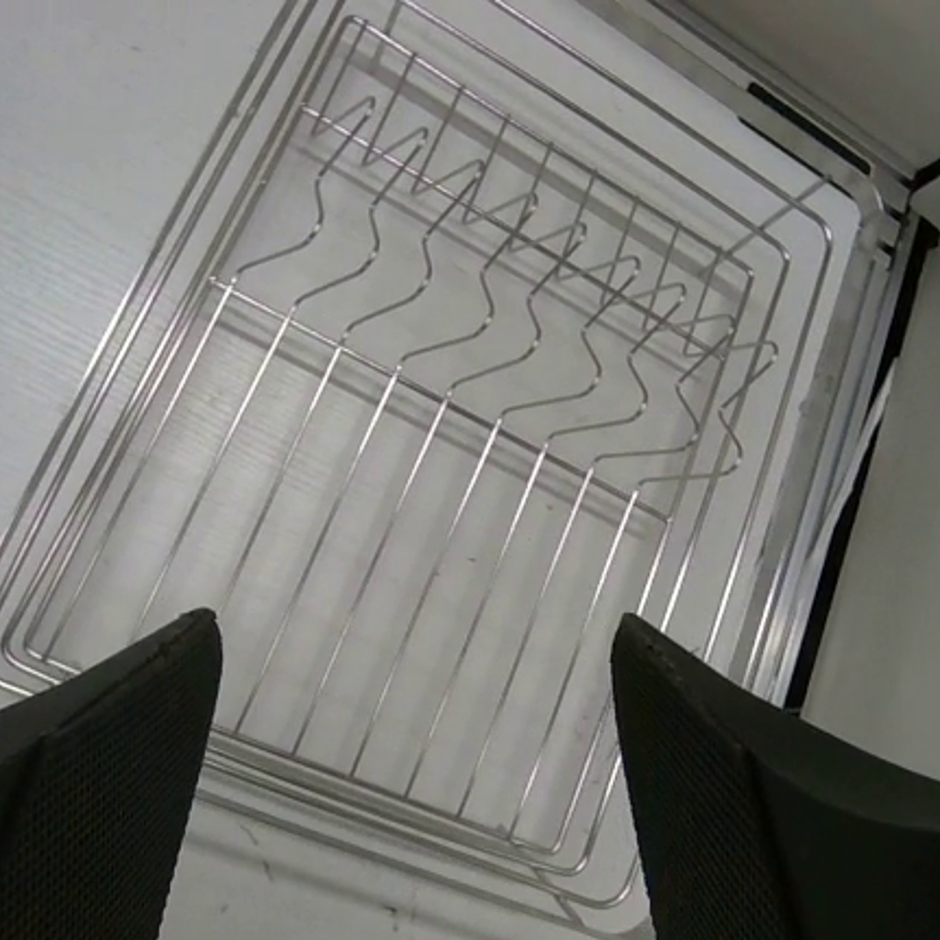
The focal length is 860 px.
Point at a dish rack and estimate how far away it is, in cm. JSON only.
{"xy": [472, 376], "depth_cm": 47.2}
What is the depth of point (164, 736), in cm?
12.0
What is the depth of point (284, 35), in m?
0.460
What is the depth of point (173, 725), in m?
0.123
